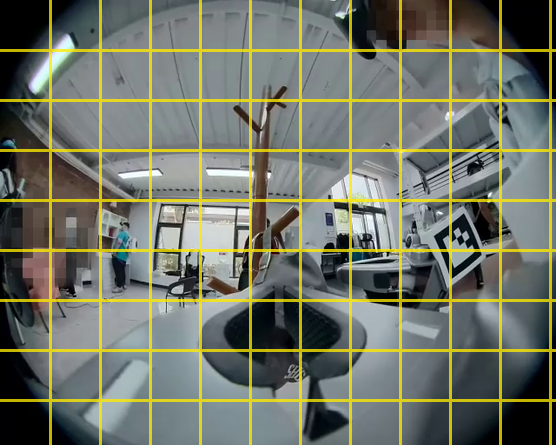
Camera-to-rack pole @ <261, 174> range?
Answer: 0.27 m
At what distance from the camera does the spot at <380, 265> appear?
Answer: 0.14 m
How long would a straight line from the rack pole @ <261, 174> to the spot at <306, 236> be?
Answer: 3.79 m
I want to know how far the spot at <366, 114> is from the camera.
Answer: 1.35 m
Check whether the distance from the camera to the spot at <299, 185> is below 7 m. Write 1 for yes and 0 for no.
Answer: 1
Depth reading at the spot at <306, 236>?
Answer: 3.90 m
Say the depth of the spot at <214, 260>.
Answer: 3.49 m
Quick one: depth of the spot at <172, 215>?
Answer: 3.49 m
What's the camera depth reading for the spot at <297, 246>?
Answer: 3.48 m
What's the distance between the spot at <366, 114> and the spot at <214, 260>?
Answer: 4.63 m
